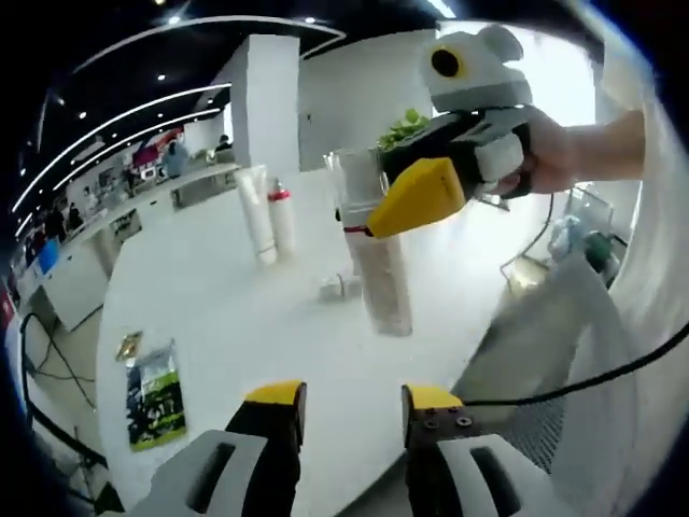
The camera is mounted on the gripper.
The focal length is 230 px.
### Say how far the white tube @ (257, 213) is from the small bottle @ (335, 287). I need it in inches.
approx 7.1in

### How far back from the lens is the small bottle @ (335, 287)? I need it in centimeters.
The depth is 32.9cm.

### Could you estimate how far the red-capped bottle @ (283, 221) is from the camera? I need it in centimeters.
39.1cm or so.

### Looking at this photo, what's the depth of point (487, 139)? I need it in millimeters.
79mm or so.

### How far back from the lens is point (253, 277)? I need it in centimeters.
38.3cm from the camera.

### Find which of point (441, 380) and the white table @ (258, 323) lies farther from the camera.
The white table @ (258, 323) is further.

